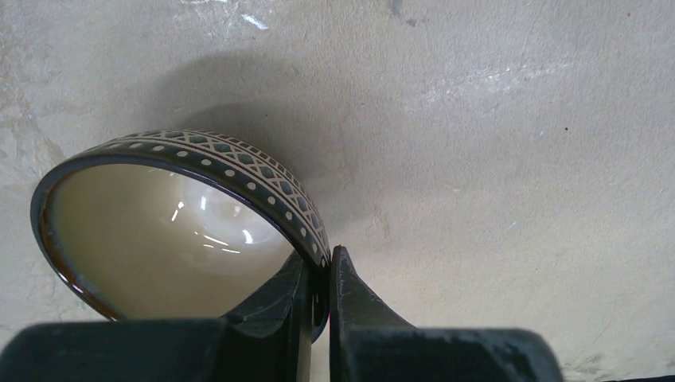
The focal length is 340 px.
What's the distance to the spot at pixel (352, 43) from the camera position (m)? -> From where the picture was taken, the spot at pixel (352, 43) is about 0.134 m away.
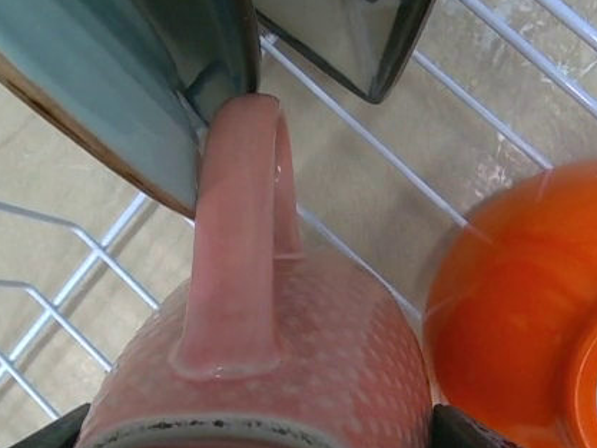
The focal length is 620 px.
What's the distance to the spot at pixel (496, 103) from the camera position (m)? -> From where the picture was taken, the spot at pixel (496, 103) is about 0.217 m away.
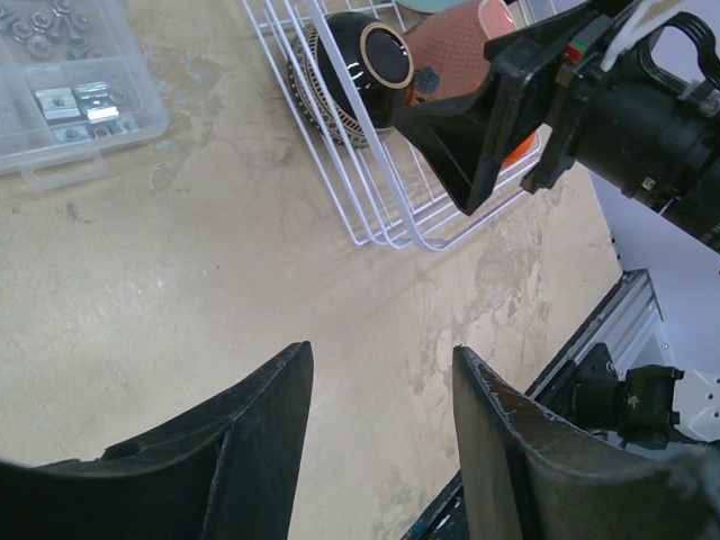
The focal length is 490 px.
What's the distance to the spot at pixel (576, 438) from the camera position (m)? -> From where the picture was taken, the spot at pixel (576, 438) is about 0.076 m away.
